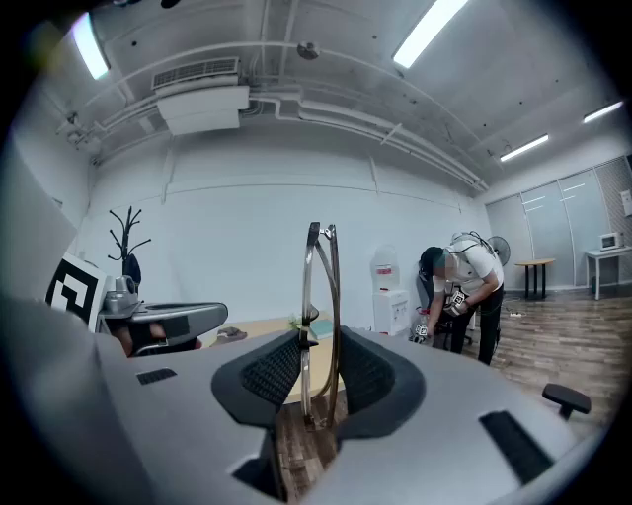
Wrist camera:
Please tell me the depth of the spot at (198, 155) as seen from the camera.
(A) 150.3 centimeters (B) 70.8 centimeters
(A)
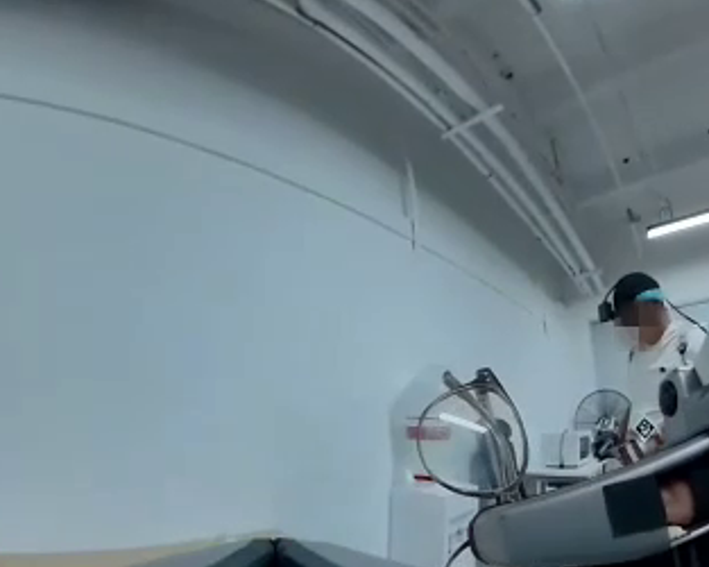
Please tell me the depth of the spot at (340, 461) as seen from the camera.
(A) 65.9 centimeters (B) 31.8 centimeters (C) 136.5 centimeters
(C)
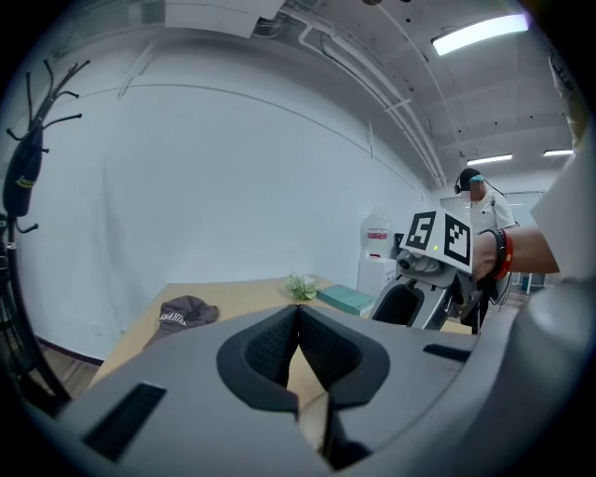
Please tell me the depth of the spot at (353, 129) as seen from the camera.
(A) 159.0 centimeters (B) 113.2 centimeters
(A)
